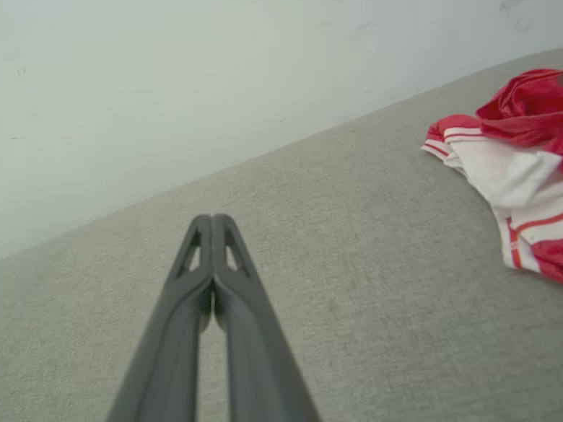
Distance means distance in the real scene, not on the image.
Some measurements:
As the crow flies, the spot at x=323, y=228 to the spot at x=512, y=140 is 139mm.
The z-distance from the camera to the spot at x=323, y=228 is 295mm.
The spot at x=103, y=123 is at a depth of 595mm.
